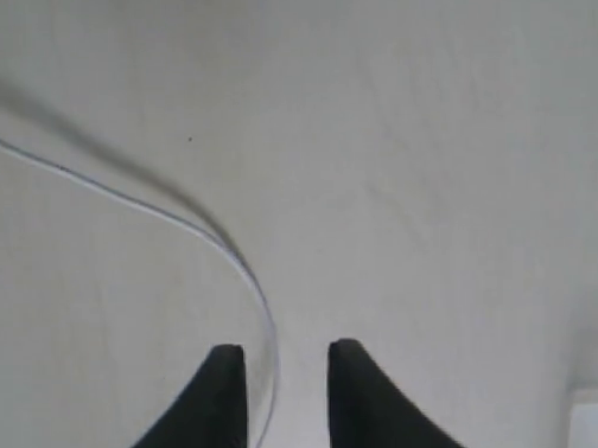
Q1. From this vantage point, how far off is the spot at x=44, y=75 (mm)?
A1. 147 mm

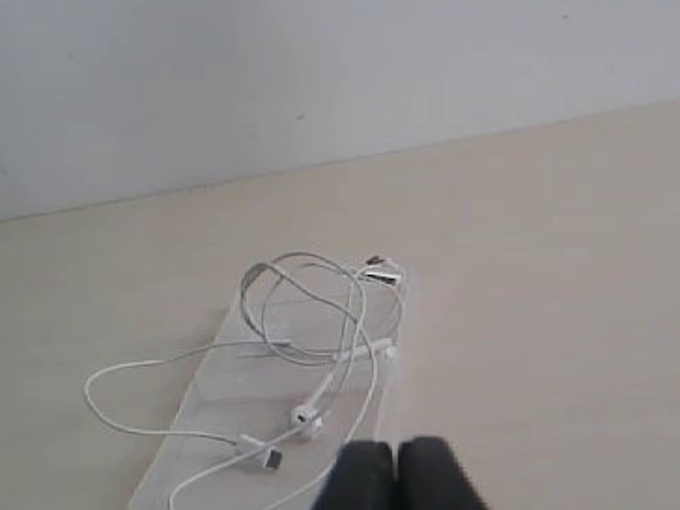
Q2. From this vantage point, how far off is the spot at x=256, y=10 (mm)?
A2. 655 mm

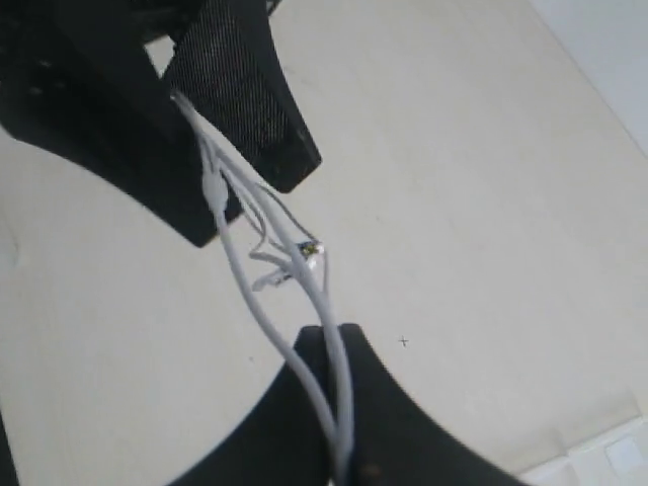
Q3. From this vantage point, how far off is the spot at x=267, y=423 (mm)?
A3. 77 mm

